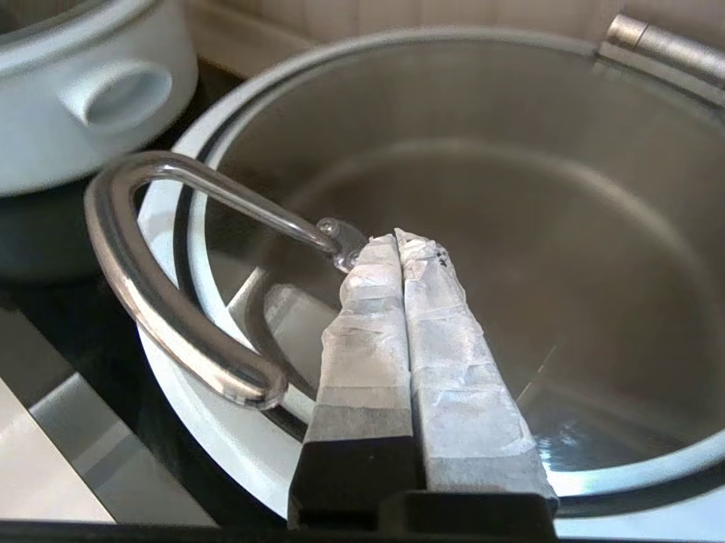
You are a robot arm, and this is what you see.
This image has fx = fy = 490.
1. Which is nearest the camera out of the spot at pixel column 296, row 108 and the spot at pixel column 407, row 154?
the spot at pixel column 296, row 108
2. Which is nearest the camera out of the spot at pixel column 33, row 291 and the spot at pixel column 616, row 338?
the spot at pixel column 616, row 338
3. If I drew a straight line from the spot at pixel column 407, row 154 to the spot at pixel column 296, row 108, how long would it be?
0.098 m
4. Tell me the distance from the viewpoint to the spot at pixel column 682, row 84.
0.314 m
